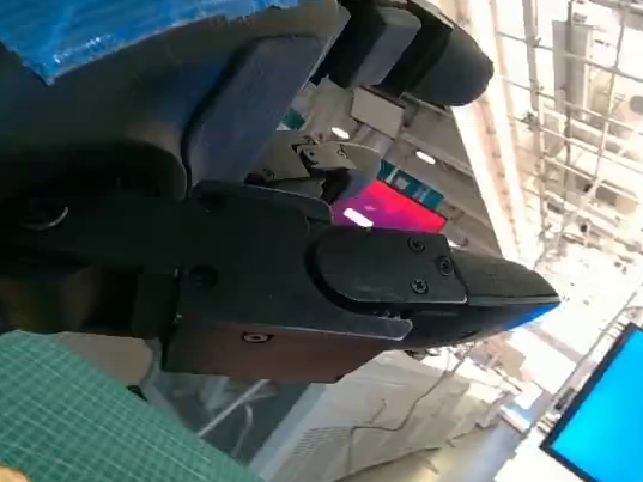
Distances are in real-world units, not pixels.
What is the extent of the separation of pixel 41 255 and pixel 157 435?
1.332ft

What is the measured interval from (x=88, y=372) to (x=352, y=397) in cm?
133.3

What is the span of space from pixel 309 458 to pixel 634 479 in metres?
1.01

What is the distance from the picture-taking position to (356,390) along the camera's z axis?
5.340 ft

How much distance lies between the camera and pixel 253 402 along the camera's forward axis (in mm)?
1421

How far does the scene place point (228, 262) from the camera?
6.9 centimetres

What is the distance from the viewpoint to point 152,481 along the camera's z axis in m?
0.36

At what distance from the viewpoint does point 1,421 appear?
1.005ft

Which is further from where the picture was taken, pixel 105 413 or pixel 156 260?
pixel 105 413

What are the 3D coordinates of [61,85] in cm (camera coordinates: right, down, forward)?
(-2.9, -1.8, 5.2)

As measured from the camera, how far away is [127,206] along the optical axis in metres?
0.07

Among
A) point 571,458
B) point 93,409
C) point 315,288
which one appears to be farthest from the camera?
point 571,458

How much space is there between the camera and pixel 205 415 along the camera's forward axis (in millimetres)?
1272

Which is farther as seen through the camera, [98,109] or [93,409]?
[93,409]

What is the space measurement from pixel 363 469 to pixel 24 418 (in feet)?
7.47

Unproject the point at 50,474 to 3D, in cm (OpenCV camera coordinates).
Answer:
(-17.3, 15.0, 29.6)

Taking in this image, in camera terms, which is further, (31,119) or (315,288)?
(315,288)

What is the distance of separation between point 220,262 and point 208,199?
0.43 inches

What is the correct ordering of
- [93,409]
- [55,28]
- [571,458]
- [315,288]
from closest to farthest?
1. [55,28]
2. [315,288]
3. [93,409]
4. [571,458]

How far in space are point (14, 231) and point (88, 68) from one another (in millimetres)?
22

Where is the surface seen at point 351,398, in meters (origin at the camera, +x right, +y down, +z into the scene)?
(0.104, 0.549, 1.632)

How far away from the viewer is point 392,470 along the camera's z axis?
2617mm

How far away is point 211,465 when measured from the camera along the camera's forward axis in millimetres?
426
